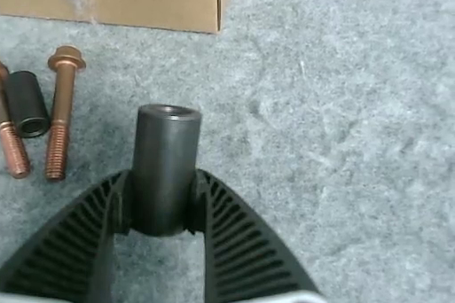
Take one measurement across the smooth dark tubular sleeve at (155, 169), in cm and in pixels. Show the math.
True span ~ 1.9 cm
Edges: (132, 167), (194, 174)
Span in pixels = sqrt((194 - 132)**2 + (174 - 167)**2) = 62 px
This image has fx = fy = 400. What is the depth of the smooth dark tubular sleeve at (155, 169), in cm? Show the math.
Depth = focal length * true span / span in pixels = 400 * 1.9 / 62 = 12.3 cm
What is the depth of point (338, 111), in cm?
20.4
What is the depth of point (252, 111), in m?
0.209
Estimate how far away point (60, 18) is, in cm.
25.2
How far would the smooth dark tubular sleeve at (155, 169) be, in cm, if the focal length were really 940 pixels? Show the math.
Depth = focal length * true span / span in pixels = 940 * 1.9 / 62 = 28.8 cm
